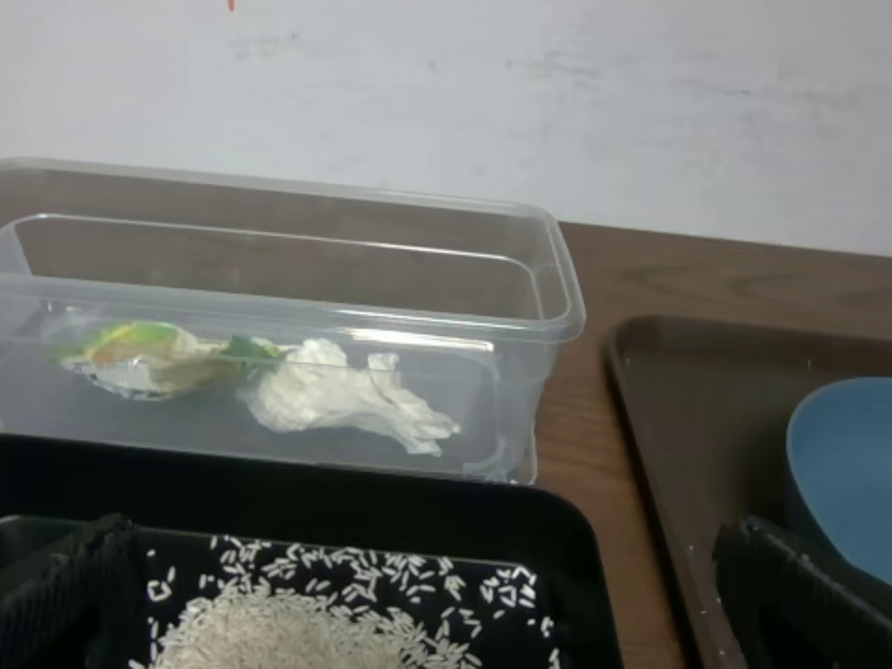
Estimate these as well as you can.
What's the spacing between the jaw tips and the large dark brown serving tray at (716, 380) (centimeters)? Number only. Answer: 34.8
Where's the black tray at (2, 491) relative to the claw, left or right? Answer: left
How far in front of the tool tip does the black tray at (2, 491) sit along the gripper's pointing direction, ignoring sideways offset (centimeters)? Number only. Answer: 12.8
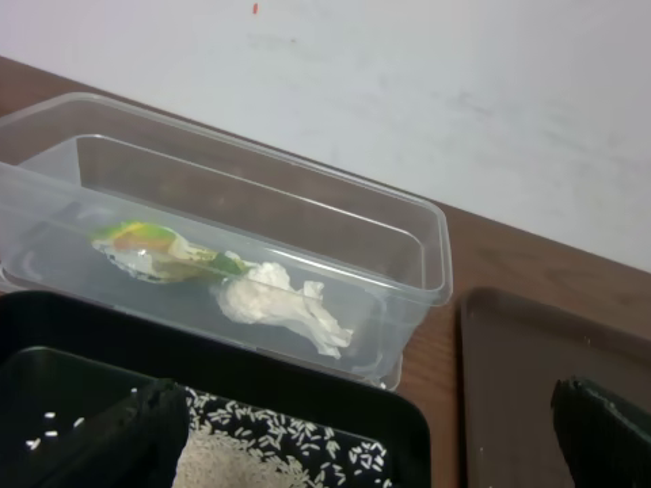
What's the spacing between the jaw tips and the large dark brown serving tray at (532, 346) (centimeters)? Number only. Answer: 37.0
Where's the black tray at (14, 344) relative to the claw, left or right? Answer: left
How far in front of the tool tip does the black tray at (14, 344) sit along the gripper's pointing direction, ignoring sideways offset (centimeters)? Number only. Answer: 13.7
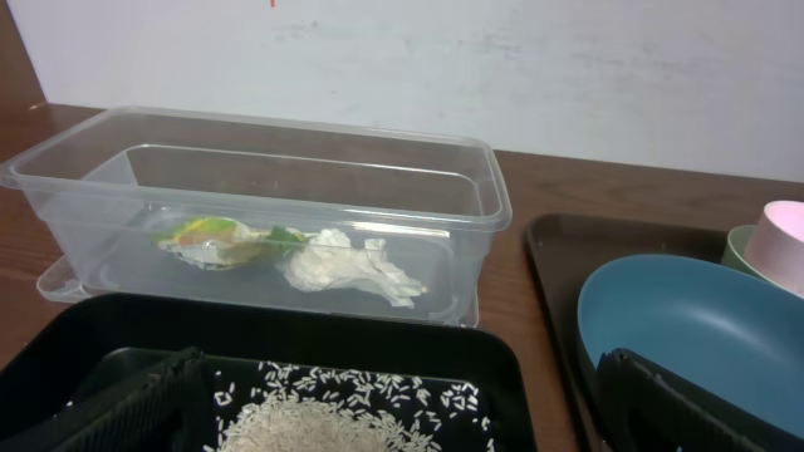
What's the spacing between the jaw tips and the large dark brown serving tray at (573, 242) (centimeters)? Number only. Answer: 35.1
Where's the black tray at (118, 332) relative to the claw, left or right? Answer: left
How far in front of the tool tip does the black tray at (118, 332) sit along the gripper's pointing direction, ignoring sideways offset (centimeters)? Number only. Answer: 12.8
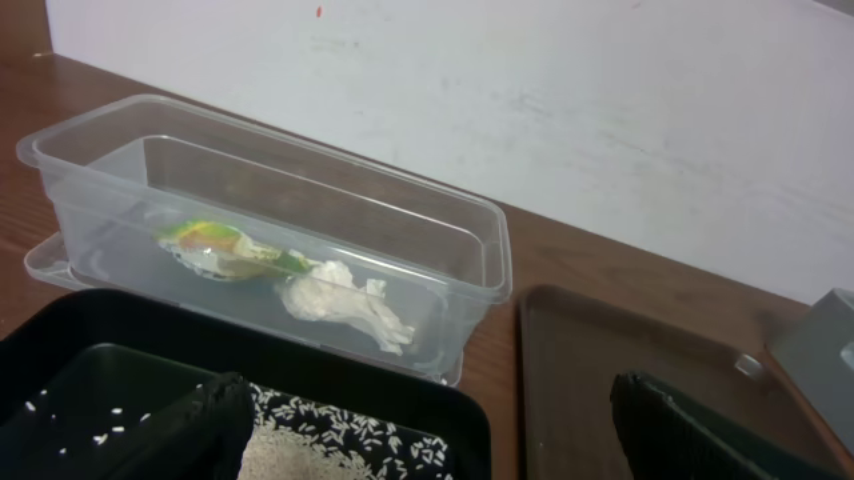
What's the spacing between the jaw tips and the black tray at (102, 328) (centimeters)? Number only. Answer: 26.8
